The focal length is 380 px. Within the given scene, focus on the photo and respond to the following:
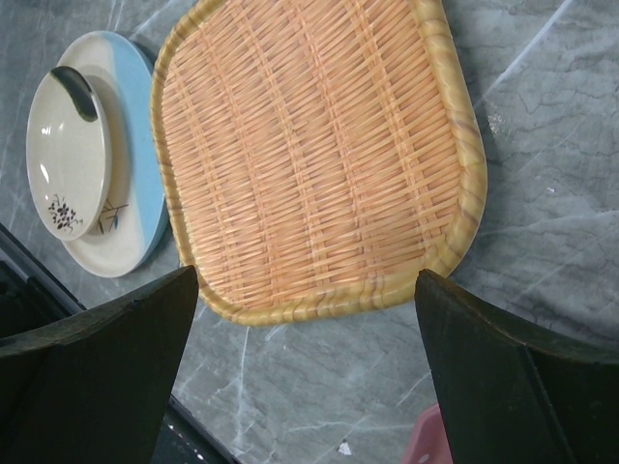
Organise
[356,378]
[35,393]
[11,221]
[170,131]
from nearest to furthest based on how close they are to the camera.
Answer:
1. [35,393]
2. [356,378]
3. [170,131]
4. [11,221]

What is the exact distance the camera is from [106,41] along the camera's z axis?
309 mm

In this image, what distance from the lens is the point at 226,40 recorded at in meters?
0.229

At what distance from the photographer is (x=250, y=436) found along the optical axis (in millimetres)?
270

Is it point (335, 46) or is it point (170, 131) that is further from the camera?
point (170, 131)

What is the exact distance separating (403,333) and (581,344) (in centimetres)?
12.6

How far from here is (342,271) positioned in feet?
0.642

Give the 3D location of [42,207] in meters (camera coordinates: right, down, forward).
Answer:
(-0.270, -0.022, 0.369)

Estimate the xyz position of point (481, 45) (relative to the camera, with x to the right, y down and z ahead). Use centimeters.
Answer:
(7.3, -8.2, 16.8)

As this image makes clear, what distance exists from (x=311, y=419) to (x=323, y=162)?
0.159 m

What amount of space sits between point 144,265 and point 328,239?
198 mm

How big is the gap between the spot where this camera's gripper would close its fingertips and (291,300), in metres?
0.067

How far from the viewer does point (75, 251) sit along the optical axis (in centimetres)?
36.3

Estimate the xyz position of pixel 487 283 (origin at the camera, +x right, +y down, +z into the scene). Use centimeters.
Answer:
(7.9, 2.5, 17.5)

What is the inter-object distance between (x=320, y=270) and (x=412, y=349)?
2.49 inches

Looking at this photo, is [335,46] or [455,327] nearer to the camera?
[455,327]

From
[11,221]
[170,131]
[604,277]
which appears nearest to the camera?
[604,277]

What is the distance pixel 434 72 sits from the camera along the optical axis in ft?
0.515

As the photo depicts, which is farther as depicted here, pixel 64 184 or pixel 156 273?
pixel 64 184

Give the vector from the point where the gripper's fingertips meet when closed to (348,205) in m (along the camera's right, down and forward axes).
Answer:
(0.022, -0.031, 0.046)

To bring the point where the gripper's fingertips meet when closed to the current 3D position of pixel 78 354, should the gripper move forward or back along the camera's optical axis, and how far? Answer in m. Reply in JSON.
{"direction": "back", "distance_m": 0.072}

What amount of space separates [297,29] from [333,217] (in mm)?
103

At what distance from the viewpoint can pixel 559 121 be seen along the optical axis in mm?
155

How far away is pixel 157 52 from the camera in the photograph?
292 mm

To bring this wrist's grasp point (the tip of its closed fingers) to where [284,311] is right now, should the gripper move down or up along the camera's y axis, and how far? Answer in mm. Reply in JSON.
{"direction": "down", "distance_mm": 26}

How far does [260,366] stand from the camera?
259 millimetres

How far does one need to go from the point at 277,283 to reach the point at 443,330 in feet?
0.401
